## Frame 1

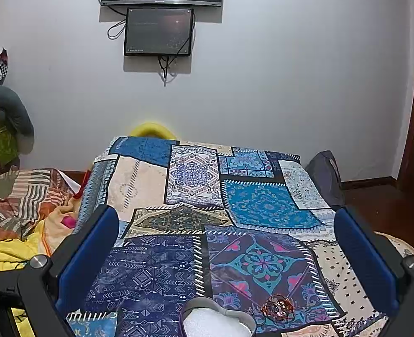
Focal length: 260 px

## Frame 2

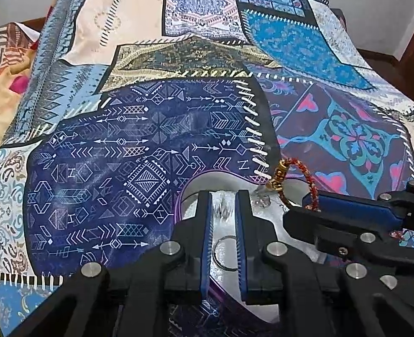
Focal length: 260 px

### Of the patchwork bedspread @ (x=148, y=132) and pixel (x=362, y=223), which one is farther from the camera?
the patchwork bedspread @ (x=148, y=132)

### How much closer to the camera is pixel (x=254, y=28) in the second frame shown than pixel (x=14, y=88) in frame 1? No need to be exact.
0.9 meters

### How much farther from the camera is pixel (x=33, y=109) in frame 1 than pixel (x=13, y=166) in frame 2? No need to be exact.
1.2 meters

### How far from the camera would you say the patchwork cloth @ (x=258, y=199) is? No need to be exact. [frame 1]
about 0.8 meters

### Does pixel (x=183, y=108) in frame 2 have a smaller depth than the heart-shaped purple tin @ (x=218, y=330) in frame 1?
yep

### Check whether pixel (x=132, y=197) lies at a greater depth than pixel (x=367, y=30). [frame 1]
nope

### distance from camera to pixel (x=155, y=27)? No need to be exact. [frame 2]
about 0.4 meters

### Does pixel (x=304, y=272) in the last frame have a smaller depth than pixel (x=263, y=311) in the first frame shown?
yep

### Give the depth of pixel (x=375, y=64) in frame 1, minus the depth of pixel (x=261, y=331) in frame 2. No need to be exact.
1.4 meters

